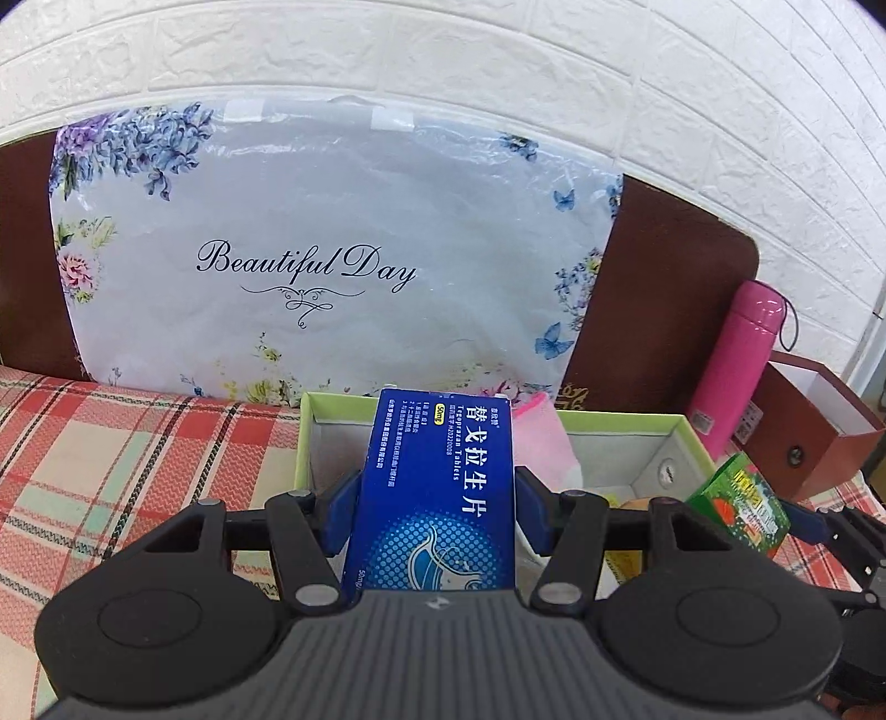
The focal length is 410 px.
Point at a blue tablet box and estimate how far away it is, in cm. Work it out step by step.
Location: (435, 508)
Opposite edges: (360, 493), (513, 495)
Size in the image = √((513 - 360)² + (495 - 493)²) = 153 px
True size ≈ 5.2 cm
Depth = focal length × true size / size in the image = 410 × 5.2 / 153 = 13.9 cm
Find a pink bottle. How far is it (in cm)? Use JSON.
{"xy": [755, 318], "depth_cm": 31.8}
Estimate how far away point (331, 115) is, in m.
0.236
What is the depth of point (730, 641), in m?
0.040
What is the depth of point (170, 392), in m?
0.337
